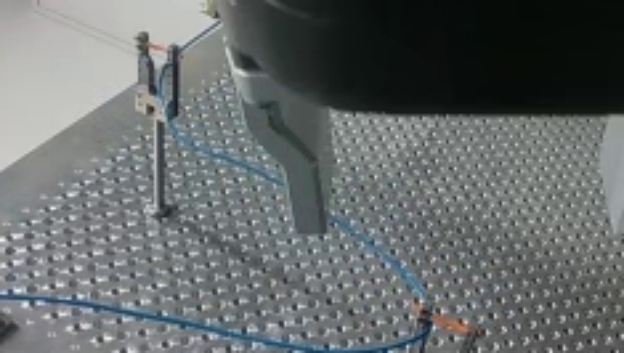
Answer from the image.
[INFO] larger camera distance the post at (157, 94) or the point at (503, 232): The point at (503, 232).
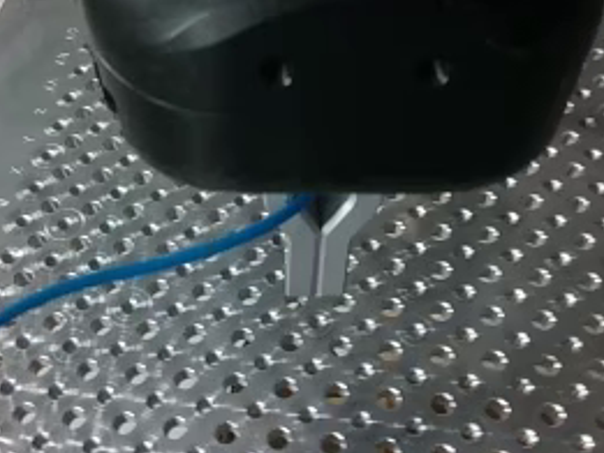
[INFO] larger camera distance the point at (598, 79) or the point at (158, 239): The point at (598, 79).
